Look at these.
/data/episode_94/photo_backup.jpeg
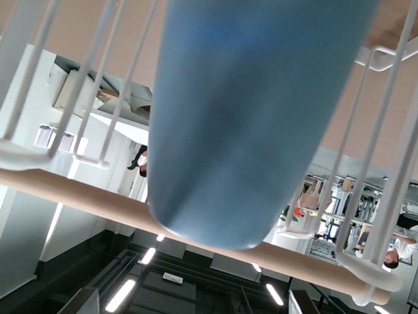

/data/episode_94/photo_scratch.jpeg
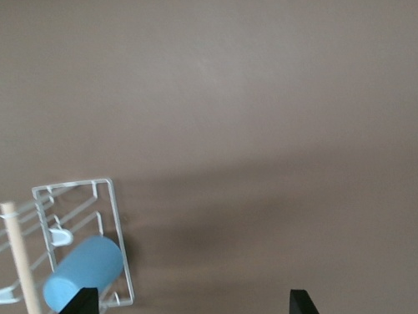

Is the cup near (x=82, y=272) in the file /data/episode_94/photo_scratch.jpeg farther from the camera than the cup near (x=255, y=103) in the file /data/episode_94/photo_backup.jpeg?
Yes.

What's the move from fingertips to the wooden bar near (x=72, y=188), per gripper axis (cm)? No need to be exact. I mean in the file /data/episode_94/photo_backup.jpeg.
Left by 6 cm, up by 5 cm and forward by 0 cm.

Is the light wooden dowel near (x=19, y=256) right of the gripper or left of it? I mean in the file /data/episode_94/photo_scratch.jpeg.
Left.

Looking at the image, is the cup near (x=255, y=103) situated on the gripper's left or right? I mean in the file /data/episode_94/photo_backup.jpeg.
Right.

